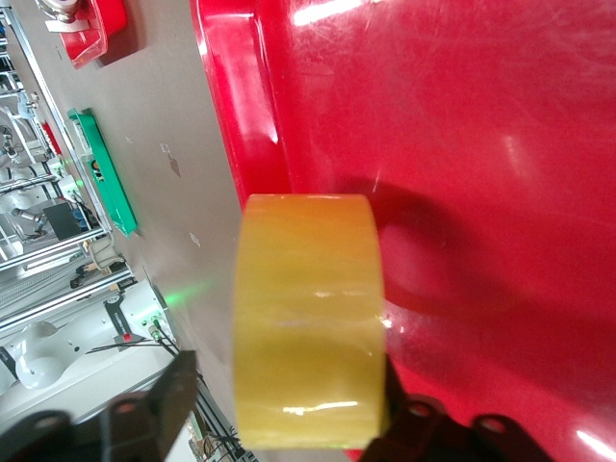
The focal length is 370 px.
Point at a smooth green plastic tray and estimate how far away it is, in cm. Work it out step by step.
Position in the image: (114, 197)
Edges: (78, 113), (127, 236)
Size in pixels = √((127 − 78)² + (236 − 113)²) = 132 px
Actual size ≈ 31.2 cm
Depth = focal length × actual size / size in pixels = 370 × 31.2 / 132 = 87.5 cm
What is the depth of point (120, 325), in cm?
110.2
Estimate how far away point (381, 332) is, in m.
0.122
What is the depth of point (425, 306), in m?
0.186
